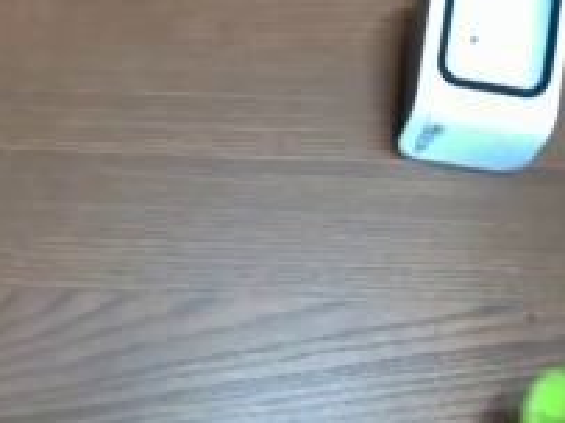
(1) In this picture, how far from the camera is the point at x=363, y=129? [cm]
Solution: 60.4 centimetres
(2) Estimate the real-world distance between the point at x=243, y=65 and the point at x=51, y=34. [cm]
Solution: 12.7 centimetres
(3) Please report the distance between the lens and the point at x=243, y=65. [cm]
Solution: 60.5 centimetres
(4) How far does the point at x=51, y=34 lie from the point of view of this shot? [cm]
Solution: 59.0 centimetres
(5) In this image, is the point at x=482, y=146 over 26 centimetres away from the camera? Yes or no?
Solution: yes
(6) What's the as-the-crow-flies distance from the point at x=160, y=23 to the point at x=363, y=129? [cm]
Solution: 15.3 centimetres
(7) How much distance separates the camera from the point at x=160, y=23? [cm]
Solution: 60.6 centimetres
